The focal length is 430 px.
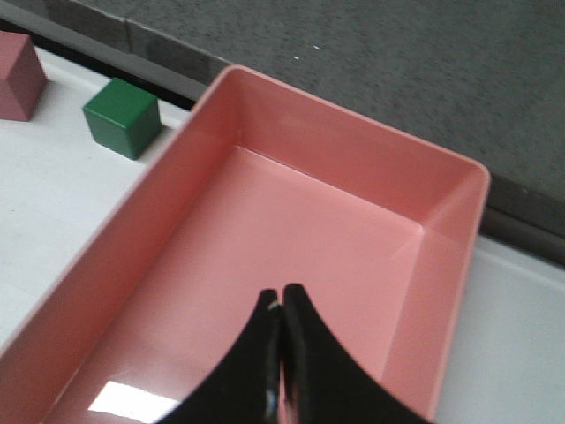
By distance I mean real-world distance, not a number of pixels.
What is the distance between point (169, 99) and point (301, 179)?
0.171 m

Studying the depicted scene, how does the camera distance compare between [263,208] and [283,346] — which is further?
[263,208]

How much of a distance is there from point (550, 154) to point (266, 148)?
0.255 m

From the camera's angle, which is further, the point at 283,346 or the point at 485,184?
the point at 485,184

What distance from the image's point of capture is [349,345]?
361mm

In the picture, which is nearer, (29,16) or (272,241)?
(272,241)

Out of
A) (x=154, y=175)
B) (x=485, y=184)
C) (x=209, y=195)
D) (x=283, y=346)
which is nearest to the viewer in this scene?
(x=283, y=346)

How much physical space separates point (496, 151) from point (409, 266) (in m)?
0.126

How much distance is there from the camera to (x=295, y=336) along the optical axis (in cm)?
8.7

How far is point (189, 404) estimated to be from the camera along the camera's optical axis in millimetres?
66

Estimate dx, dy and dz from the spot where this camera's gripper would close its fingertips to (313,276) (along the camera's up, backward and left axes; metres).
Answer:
(-0.034, -0.268, -0.024)

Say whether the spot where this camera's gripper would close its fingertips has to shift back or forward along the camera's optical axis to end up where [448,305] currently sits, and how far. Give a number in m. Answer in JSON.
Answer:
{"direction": "forward", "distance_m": 0.188}

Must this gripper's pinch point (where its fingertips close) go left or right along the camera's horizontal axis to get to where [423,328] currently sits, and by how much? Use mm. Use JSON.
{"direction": "right", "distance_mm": 102}

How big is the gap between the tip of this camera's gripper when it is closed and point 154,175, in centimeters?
22.0

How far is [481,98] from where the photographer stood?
15.94 inches

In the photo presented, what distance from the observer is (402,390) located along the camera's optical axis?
0.310 m

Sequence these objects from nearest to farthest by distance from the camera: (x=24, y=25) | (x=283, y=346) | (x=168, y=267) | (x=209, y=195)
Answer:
(x=283, y=346) < (x=168, y=267) < (x=209, y=195) < (x=24, y=25)

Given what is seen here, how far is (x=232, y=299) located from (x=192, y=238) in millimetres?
67

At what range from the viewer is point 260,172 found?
0.434 m

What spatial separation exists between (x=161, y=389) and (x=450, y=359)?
0.240 meters

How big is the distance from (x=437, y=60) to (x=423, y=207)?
0.145 metres

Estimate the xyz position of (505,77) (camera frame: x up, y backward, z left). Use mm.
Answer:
(122, -425, -214)

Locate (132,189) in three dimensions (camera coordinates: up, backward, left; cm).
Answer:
(0.9, -29.2, 10.3)

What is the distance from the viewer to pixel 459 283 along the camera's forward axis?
305 mm

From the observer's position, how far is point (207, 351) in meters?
0.342

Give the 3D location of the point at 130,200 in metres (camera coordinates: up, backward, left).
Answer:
(0.001, -0.291, 0.104)

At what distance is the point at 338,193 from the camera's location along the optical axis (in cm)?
43.3
